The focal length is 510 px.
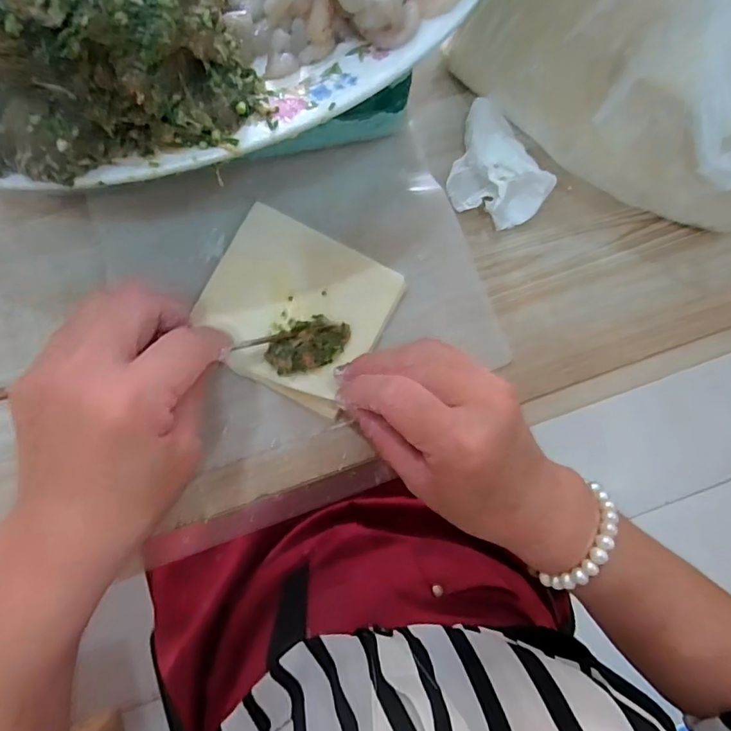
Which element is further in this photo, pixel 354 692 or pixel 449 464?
pixel 354 692

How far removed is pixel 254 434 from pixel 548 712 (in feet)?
0.645

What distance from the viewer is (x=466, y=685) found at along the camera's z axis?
0.264 meters

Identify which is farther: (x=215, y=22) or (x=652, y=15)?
(x=652, y=15)

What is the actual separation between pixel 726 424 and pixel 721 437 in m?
0.030

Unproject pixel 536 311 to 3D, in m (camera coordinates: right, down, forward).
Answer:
(0.103, -0.033, 0.306)

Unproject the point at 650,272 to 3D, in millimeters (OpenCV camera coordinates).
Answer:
(175, -57, 311)

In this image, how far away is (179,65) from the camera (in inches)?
7.55

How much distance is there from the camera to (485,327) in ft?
0.973

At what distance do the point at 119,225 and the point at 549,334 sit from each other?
262 millimetres

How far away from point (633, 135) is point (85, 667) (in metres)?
1.135

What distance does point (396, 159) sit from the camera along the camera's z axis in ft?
1.039

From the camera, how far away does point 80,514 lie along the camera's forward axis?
20.1 cm

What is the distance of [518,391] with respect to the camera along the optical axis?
297 mm

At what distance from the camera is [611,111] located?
0.244 metres

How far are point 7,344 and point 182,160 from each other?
17.2cm

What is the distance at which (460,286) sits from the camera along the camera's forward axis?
0.299 m

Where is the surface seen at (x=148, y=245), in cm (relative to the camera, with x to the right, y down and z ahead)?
(-12.7, -7.0, 29.6)

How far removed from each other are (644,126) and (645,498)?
1.263 metres

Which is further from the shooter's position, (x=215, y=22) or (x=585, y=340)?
(x=585, y=340)

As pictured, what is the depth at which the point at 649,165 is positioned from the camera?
26.3cm

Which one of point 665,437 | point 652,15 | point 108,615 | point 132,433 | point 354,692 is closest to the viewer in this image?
point 132,433

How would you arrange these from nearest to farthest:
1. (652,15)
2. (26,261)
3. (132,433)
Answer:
(132,433), (652,15), (26,261)
